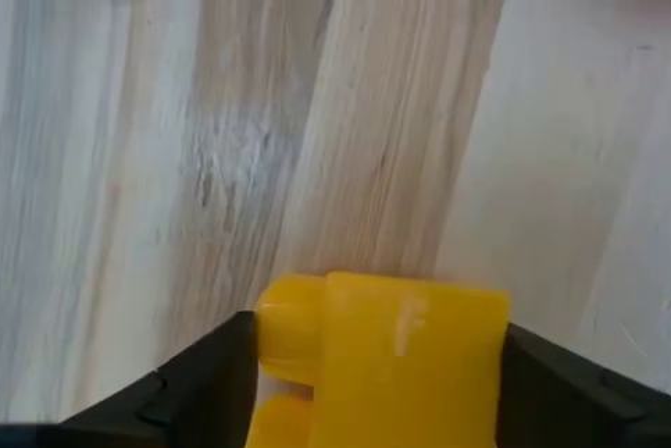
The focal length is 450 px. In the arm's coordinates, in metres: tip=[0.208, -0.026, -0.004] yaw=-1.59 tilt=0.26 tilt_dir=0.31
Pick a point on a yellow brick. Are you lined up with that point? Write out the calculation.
Yellow brick: pixel (402, 376)
Going straight down, the gripper lands at: (369, 333)
Error right in the picture ≈ 0.007 m
Error up in the picture ≈ -0.004 m
Picture right, in the arm's axes = (cos(yaw), sin(yaw)) = (cos(-1.59), sin(-1.59)) = (-0.019, -1.000)
Picture up, in the arm's axes = (-sin(yaw), cos(yaw)) = (1.000, -0.019)
Move = error right × picture right + error up × picture up = 0.007 × (-0.019, -1.000) + (-0.004) × (1.000, -0.019) = (-0.004, -0.007) m
Target = tip + move = (0.208, -0.026) + (-0.004, -0.007) = (0.204, -0.033) m
Distance to move = √((-0.004)² + (-0.007)²) = 0.008 m
Lined up (within 0.02 m)? 0.008 < 0.02, so yes
